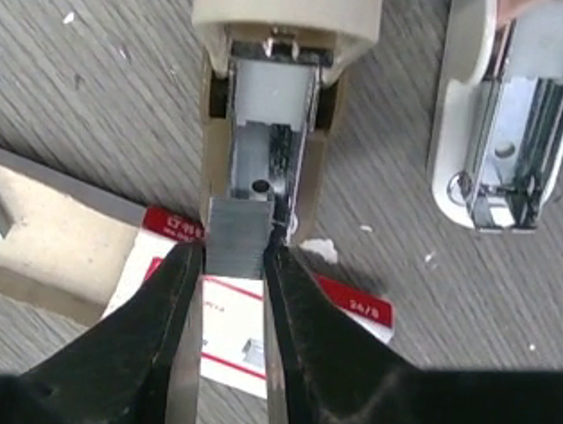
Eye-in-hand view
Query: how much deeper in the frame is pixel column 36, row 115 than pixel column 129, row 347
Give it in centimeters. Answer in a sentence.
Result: Along the depth axis, pixel column 36, row 115 lies beyond pixel column 129, row 347 by 7.1 cm.
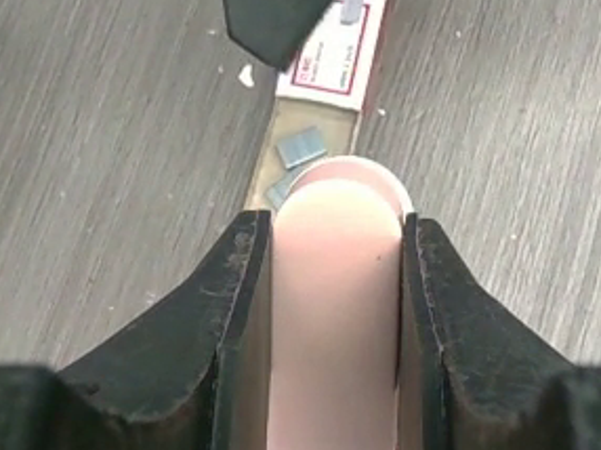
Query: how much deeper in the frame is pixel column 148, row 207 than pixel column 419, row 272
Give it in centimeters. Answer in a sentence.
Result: Along the depth axis, pixel column 148, row 207 lies beyond pixel column 419, row 272 by 25.3 cm.
